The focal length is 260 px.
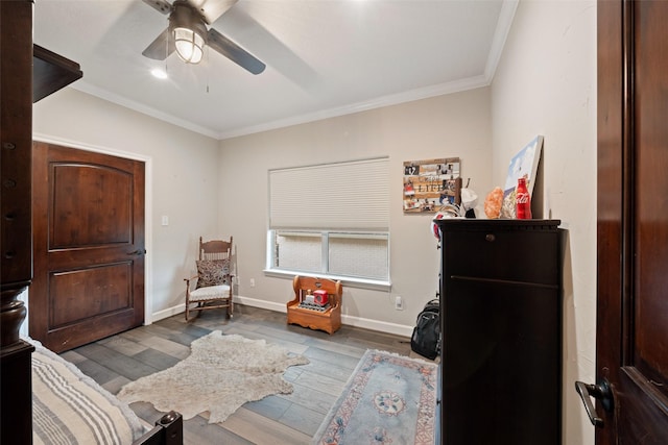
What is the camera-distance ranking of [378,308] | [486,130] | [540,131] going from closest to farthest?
[540,131] → [486,130] → [378,308]

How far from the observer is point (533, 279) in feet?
3.23

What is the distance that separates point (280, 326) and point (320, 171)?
1.99 m

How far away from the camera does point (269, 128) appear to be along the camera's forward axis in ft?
11.8

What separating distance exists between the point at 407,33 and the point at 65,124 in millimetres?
3251

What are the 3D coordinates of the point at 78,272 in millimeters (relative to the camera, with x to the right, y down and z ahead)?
(-2597, 510, 2607)

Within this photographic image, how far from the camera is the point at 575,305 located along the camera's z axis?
0.89 m

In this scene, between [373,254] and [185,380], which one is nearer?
[185,380]

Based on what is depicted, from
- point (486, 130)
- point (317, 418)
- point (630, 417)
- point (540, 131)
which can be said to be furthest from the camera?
point (486, 130)

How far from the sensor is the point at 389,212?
291 cm

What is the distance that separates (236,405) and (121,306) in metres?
2.10

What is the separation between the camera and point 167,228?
334 centimetres

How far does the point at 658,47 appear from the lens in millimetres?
469

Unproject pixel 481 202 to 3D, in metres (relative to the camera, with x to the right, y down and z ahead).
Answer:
(1.49, -0.20, 2.59)

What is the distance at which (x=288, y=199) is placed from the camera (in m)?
3.55

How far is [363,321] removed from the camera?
9.91ft

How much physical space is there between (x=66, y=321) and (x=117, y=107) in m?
2.30

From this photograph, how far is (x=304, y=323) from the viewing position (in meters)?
3.02

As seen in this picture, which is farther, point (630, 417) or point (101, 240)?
point (101, 240)

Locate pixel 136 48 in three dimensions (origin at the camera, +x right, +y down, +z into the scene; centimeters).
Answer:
(-159, -140, 206)

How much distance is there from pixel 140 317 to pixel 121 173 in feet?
5.58

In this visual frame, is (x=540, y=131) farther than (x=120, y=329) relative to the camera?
No

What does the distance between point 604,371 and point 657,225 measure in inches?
15.2
